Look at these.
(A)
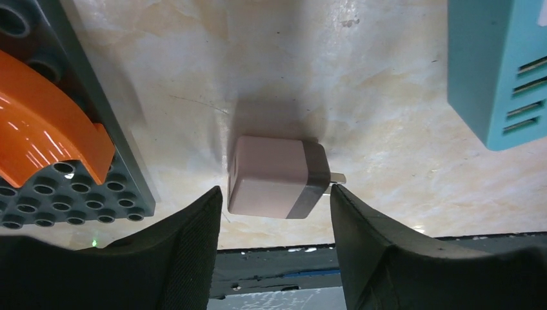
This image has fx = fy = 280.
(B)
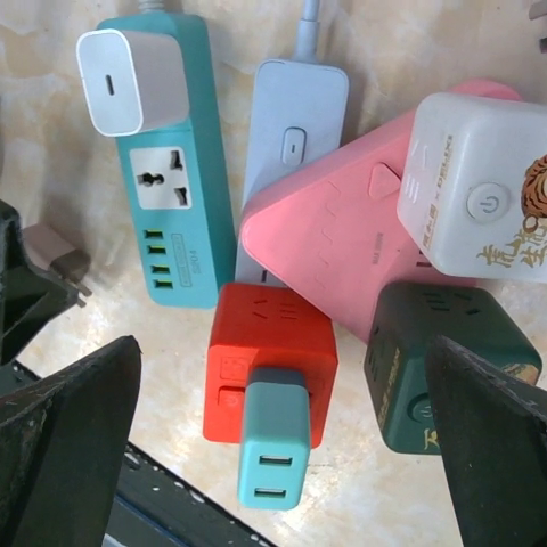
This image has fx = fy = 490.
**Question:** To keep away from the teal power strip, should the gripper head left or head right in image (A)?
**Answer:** Left.

